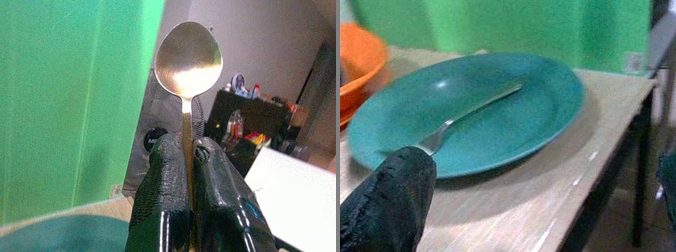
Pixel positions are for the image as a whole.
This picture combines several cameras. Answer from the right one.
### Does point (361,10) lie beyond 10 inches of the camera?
yes

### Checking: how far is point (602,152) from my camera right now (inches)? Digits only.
11.6

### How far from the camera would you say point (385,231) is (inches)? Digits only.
2.8

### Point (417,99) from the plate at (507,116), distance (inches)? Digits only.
4.3

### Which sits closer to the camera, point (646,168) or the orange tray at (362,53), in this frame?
orange tray at (362,53)

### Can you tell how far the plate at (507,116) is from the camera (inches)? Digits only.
13.6

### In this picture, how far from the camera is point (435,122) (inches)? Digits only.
14.2

